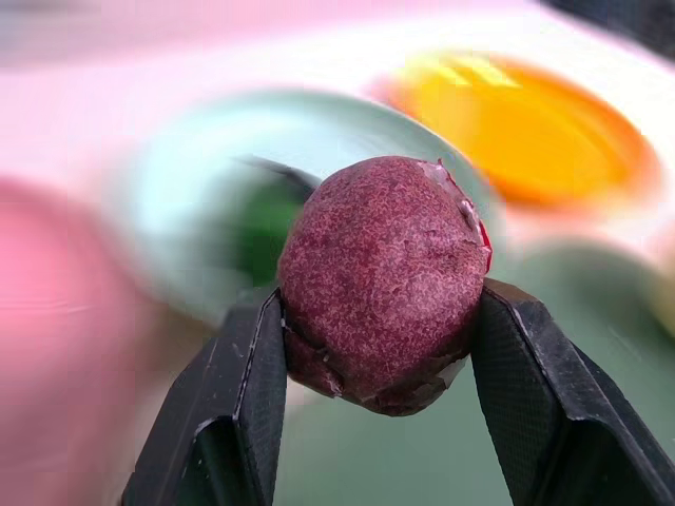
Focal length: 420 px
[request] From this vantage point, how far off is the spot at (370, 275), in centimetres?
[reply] The depth is 8.3 centimetres.
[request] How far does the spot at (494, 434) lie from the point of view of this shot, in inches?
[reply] That's 3.1 inches.
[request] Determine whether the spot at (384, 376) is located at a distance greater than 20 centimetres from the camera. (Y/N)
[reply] N
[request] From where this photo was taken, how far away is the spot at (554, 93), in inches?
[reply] Close to 14.6 inches.
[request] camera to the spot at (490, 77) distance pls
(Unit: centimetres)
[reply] 37.6 centimetres or so.
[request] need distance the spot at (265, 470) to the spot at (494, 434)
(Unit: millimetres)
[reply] ~44 millimetres
